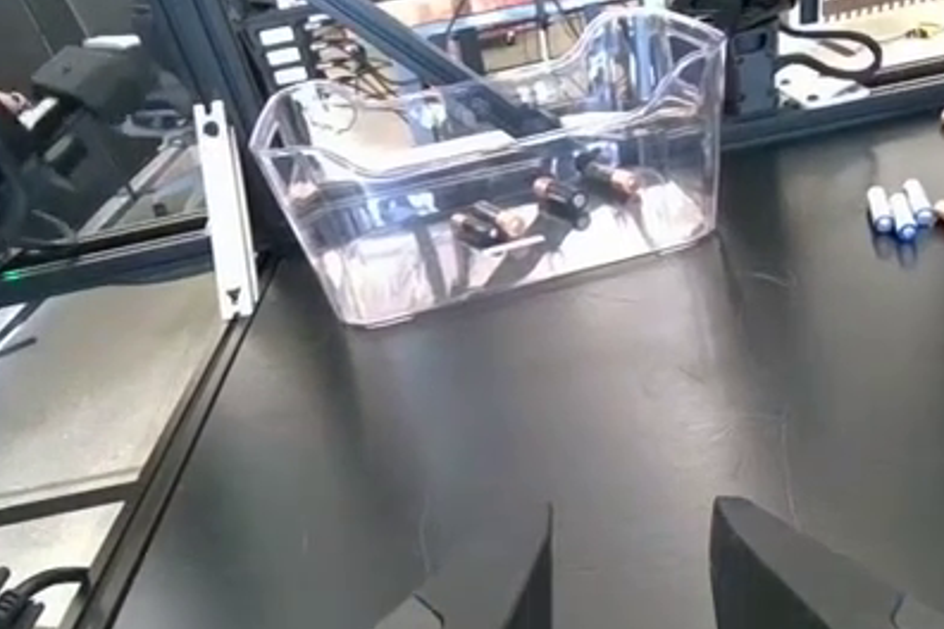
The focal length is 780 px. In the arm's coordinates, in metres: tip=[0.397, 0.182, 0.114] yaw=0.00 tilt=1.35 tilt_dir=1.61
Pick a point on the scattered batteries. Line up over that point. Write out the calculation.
Scattered batteries: at (918, 213)
Going straight down, the gripper lands: below the picture
Offset right in the picture: about 0.164 m
Offset up in the picture: about 0.322 m
Picture right, in the arm's axes = (cos(yaw), sin(yaw)) = (cos(0.00), sin(0.00)) = (1.000, 0.000)
Picture up, in the arm's axes = (-sin(yaw), cos(yaw)) = (0.000, 1.000)
Move = offset right * picture right + offset up * picture up = 0.164 * (1.000, 0.000) + 0.322 * (0.000, 1.000) = (0.164, 0.322) m
Goal = tip + move = (0.397, 0.182) + (0.164, 0.322) = (0.561, 0.504) m
Distance to move = sqrt(0.164^2 + 0.322^2) = 0.361 m
Lined up already (within 0.02 m)? 0.361 >= 0.02, so no
